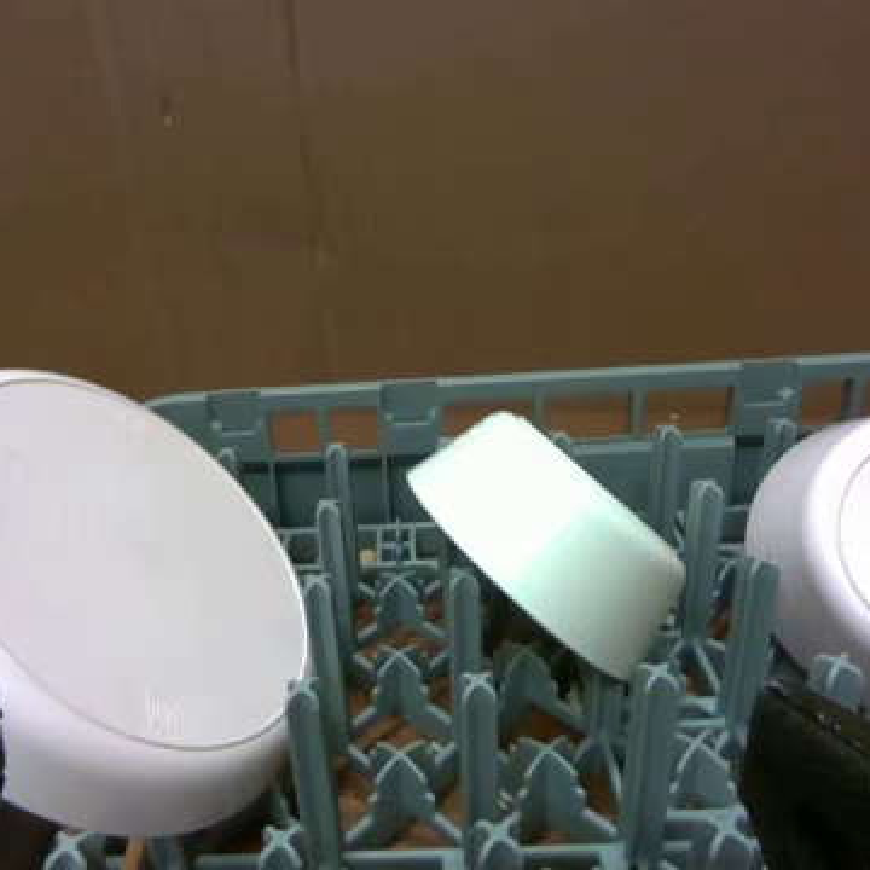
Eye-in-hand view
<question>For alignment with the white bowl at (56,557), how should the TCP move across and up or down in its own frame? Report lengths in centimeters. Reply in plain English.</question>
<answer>To line the gripper up with the white bowl at (56,557) in its own frame, it should move 9.9 cm to the left and 6.7 cm down.</answer>
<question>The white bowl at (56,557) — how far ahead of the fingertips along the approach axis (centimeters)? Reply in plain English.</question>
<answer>Moving straight along its axis, the tool tip reaches the level of the white bowl at (56,557) after 13.5 cm.</answer>
